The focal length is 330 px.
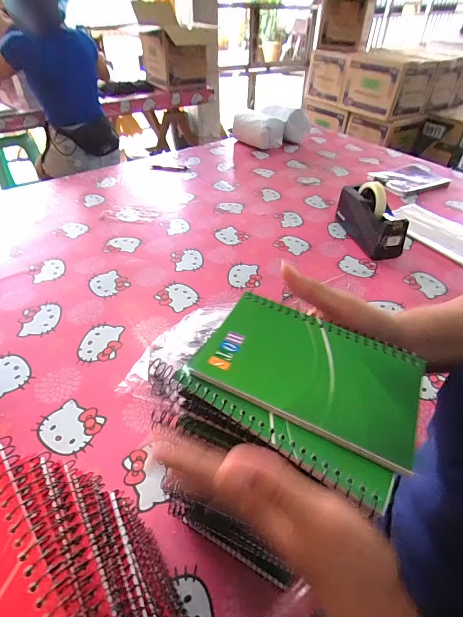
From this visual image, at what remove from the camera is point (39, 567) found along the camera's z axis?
13.5 cm

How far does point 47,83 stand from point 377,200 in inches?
52.98

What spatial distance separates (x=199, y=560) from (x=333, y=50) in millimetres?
2726

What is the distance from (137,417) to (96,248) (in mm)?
466

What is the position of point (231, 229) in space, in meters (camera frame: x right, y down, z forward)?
(0.001, -0.205, 0.845)

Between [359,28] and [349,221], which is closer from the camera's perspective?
[349,221]

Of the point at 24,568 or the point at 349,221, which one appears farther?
the point at 349,221

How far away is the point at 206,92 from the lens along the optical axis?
203.2cm

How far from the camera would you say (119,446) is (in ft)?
1.476

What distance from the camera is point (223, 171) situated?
1.097m

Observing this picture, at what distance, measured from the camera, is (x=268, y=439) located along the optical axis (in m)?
0.179

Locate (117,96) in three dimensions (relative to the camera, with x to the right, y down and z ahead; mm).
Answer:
(-630, -1166, 1803)

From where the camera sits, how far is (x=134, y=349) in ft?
1.858

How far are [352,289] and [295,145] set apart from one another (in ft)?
2.830

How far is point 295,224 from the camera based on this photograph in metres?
0.873

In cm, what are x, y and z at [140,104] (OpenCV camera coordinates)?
(-54.3, -122.3, 196.0)

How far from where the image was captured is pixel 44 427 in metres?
0.465

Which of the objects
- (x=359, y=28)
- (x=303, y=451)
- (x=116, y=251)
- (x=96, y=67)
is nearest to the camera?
(x=303, y=451)

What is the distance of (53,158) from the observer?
1561mm

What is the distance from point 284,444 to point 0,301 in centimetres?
68.0

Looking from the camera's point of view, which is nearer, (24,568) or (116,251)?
(24,568)

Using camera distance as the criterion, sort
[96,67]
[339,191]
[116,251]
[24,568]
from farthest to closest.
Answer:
[96,67]
[339,191]
[116,251]
[24,568]

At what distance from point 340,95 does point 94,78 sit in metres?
1.631
